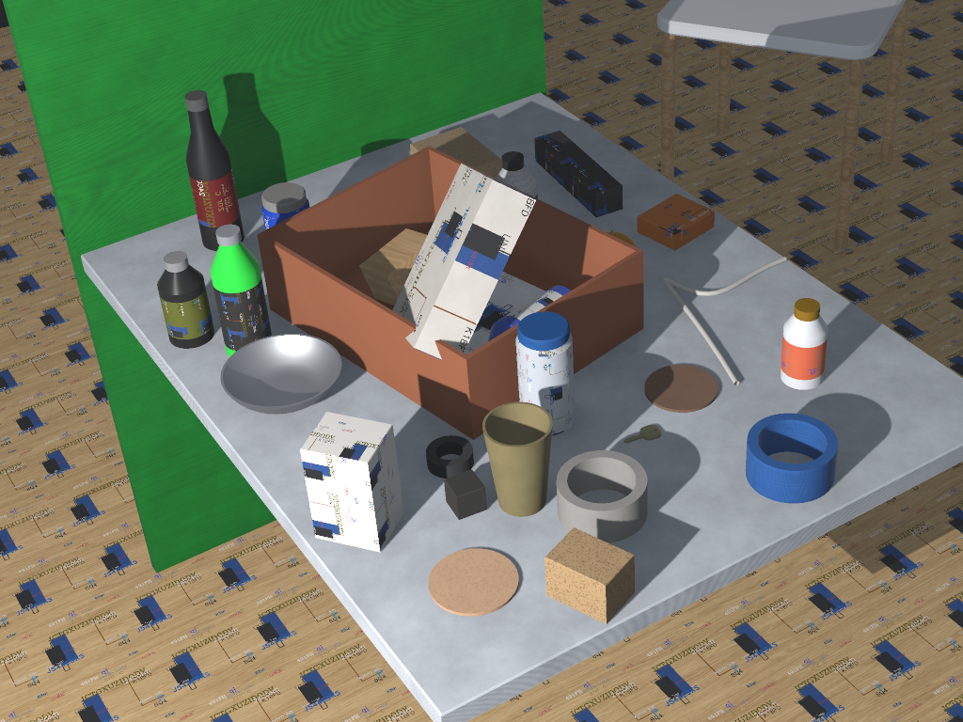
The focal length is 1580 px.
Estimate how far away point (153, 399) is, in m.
2.459
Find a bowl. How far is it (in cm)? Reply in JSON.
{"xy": [281, 373], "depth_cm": 200.3}
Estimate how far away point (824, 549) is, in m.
2.587
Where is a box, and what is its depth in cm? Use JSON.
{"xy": [578, 174], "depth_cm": 227.5}
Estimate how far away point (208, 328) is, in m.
2.067
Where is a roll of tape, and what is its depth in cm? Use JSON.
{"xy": [446, 448], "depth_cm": 185.9}
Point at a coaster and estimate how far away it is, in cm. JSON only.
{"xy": [473, 582], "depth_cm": 168.9}
